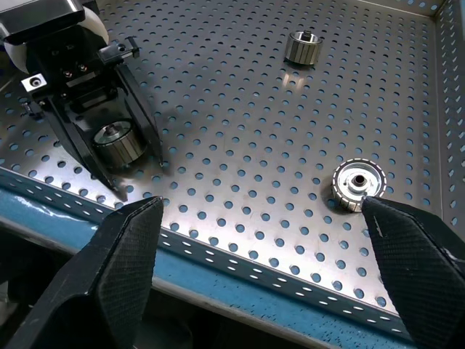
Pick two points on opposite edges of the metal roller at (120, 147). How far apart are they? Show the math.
Real size ≈ 3.5 cm
Edge pixels: (106, 125), (130, 163)
Apparent size = √((130 - 106)² + (163 - 125)²) = 45 px
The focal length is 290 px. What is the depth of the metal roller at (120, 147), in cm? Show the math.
Distance from the camera = focal length × real size / apparent size = 290 × 3.5 / 45 = 22.6 cm
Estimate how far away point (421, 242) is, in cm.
7.0
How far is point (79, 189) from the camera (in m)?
0.21
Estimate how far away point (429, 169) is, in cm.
24.9
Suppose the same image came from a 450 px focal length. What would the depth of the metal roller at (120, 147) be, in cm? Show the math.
Distance from the camera = focal length × real size / apparent size = 450 × 3.5 / 45 = 35.0 cm
